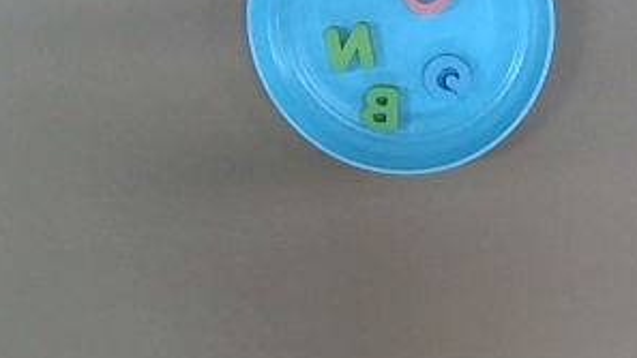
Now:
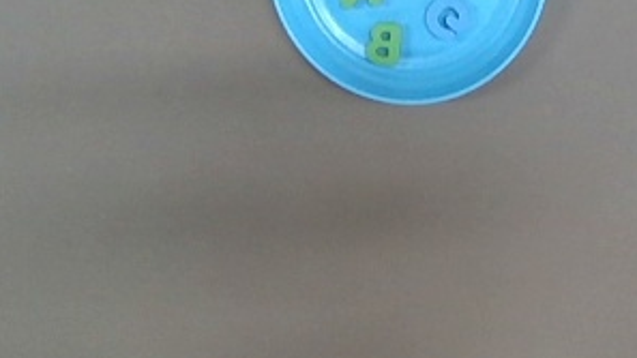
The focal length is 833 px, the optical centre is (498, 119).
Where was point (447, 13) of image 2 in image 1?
[446, 73]
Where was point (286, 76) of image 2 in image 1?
[280, 145]
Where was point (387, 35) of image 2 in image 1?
[383, 100]
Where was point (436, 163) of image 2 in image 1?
[446, 229]
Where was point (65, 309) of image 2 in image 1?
out of view
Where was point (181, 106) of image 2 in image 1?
[173, 180]
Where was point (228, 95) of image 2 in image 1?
[221, 167]
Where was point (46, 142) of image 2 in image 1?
[39, 222]
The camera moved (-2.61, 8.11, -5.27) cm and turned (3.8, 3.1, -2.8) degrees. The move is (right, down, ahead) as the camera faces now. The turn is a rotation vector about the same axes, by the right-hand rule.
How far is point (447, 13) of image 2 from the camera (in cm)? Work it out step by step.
In image 1: (446, 73)
Lens distortion: small
Without the rotation = (446, 73) rotated by (-3.8, -3.1, 2.8) degrees = (402, 125)
Shift in y = 125 − 13 = 112 px
Pixels from centre = 125 − 119 = 6 px
Depth = (focal length × move down − pixels from centre × move ahead) / shift = (833 × 8.11 − 6 × (-5.27)) / 112 = (6755.63 − (-31.62)) / 112 = 6787.25 / 112 = 60.6 cm
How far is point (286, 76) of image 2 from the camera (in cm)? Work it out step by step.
In image 1: (280, 145)
Lens distortion: small
Without the rotation = (280, 145) rotated by (-3.8, -3.1, 2.8) degrees = (228, 189)
Shift in y = 189 − 76 = 113 px
Pixels from centre = 189 − 119 = 70 px
Depth = (focal length × move down − pixels from centre × move ahead) / shift = (833 × 8.11 − 70 × (-5.27)) / 113 = (6755.63 − (-368.9)) / 113 = 7124.53 / 113 = 63.0 cm
